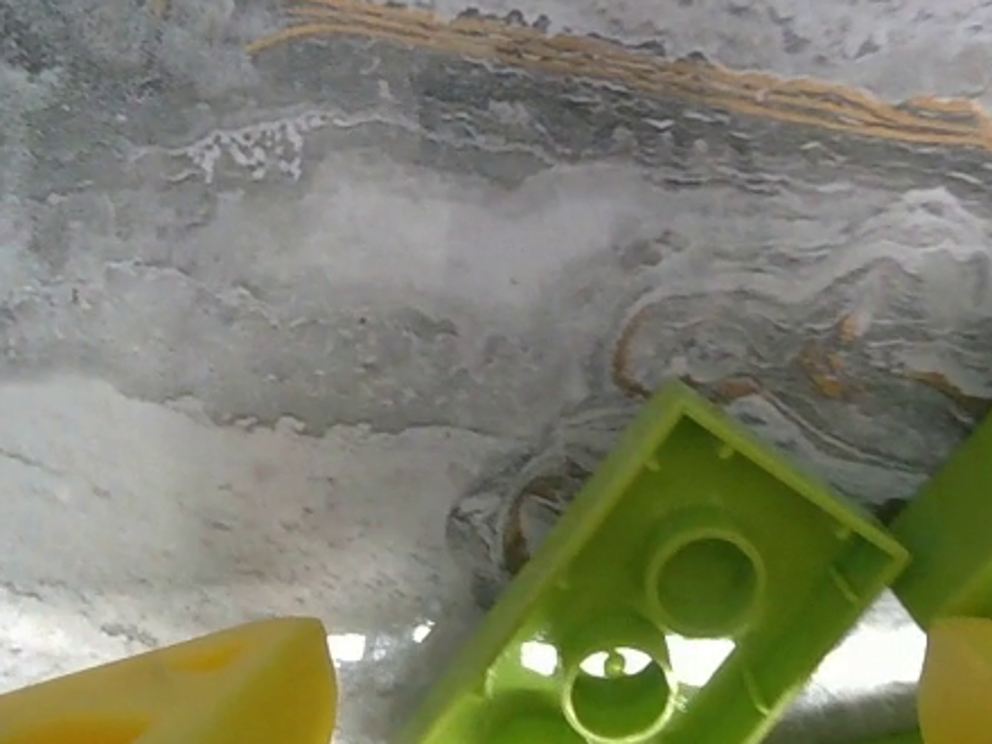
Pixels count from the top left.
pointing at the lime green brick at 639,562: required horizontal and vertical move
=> right: 0.1 inches / up: 0.2 inches
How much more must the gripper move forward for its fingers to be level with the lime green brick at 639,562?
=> 0.4 inches
